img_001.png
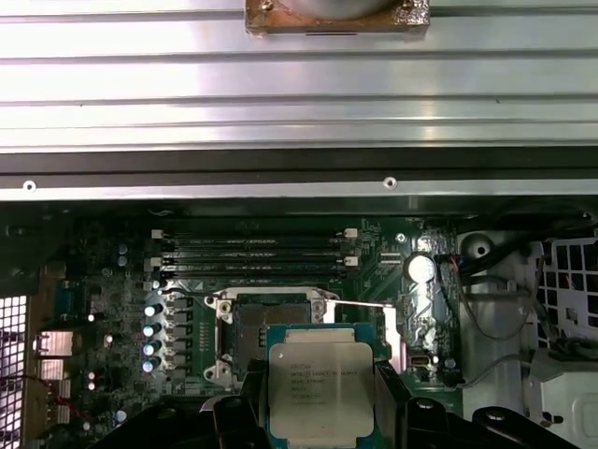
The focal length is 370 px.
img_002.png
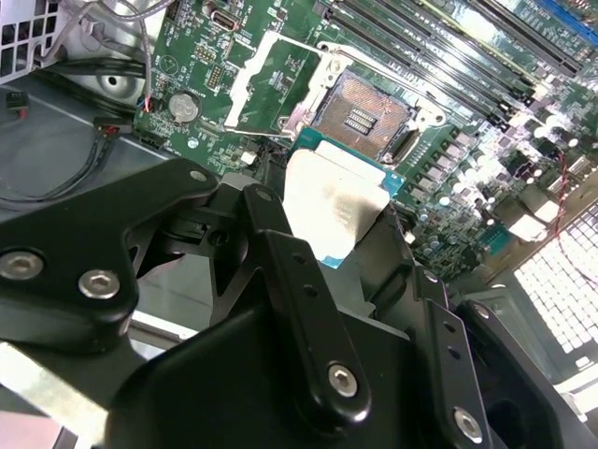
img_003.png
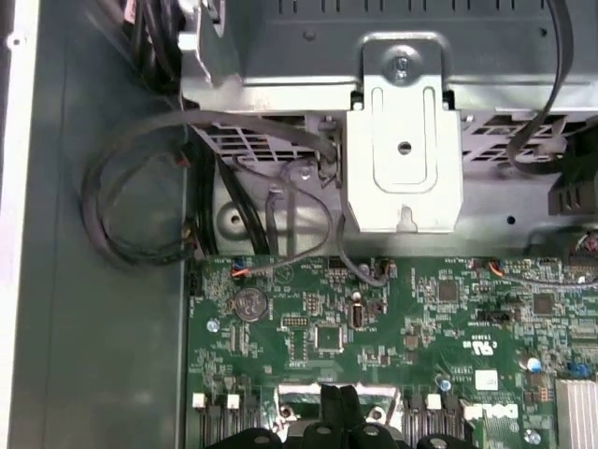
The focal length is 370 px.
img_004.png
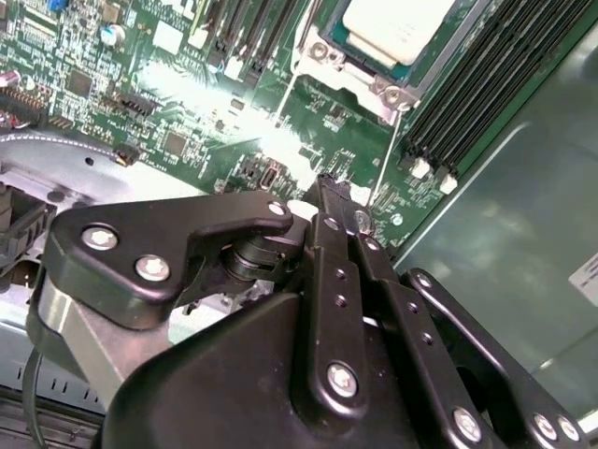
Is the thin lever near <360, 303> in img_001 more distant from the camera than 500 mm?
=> no
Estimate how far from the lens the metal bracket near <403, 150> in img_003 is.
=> roughly 154 mm
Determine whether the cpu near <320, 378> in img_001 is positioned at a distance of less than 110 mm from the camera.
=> no
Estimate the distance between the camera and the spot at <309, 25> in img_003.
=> roughly 158 mm
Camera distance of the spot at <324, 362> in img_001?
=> roughly 147 mm
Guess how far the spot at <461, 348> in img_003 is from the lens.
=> roughly 227 mm
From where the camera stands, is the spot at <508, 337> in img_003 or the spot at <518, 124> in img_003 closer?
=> the spot at <518, 124> in img_003
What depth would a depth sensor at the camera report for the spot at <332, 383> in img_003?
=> roughly 227 mm
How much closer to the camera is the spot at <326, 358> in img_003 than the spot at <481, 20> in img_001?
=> 89 mm
